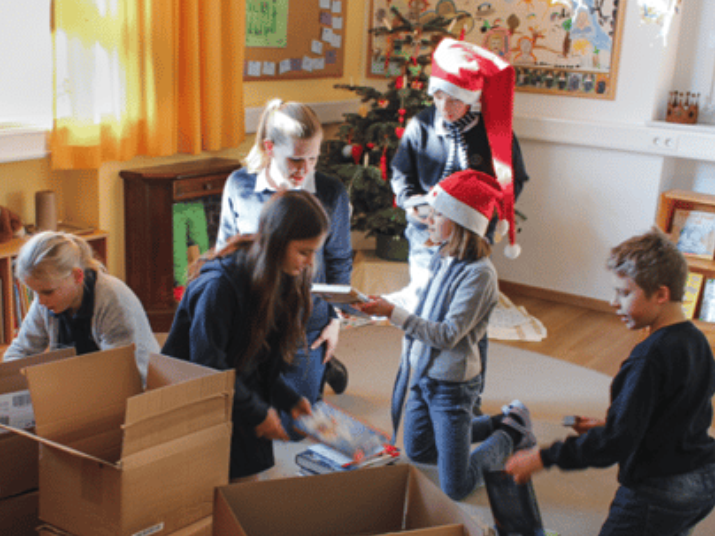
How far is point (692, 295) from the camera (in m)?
4.81
